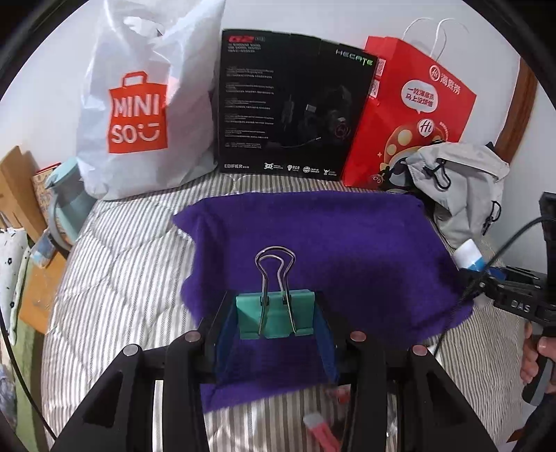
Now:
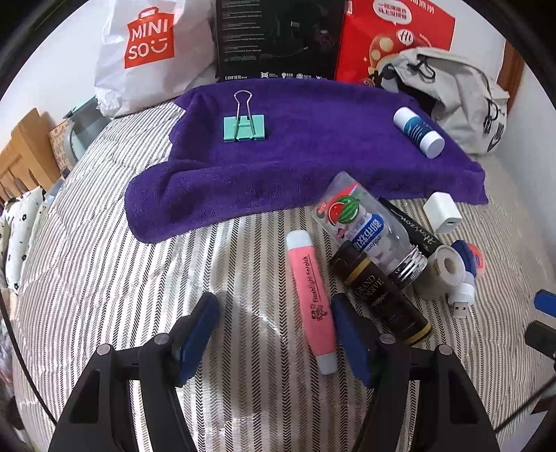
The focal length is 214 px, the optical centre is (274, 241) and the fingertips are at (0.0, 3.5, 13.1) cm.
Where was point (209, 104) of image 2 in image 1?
[215, 233]
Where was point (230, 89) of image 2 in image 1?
[239, 205]
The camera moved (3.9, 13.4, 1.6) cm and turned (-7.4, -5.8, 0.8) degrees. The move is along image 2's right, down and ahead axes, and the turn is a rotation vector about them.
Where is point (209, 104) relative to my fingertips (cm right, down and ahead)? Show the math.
Match in image 1: (215, 233)
Lens distortion: too large to triangulate
Estimated depth ≈ 21.7 cm
Right of the camera ≈ -8.1 cm
Down from the camera ≈ -17.0 cm
From the fingertips = (right, down, depth) - fingertips = (-8.1, -17.0, 21.7) - (0.0, 3.5, 13.1) = (-8.1, -20.5, 8.6) cm
Would the fingertips close on that exact spot? no
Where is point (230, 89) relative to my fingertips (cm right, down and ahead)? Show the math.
Match in image 1: (239, 205)
Lens distortion: too large to triangulate
Estimated depth ≈ 23.0 cm
Right of the camera ≈ -6.0 cm
Down from the camera ≈ -20.5 cm
From the fingertips = (right, down, depth) - fingertips = (-6.0, -20.5, 23.0) - (0.0, 3.5, 13.1) = (-6.0, -24.0, 9.9) cm
Would the fingertips close on that exact spot? no
